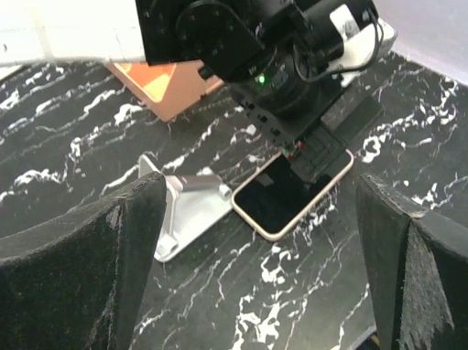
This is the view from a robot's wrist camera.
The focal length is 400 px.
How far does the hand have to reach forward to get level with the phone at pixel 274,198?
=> 0.156 metres from the fingertips.
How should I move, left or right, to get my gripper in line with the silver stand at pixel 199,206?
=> Left.
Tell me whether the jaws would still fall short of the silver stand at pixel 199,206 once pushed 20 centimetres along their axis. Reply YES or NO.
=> NO
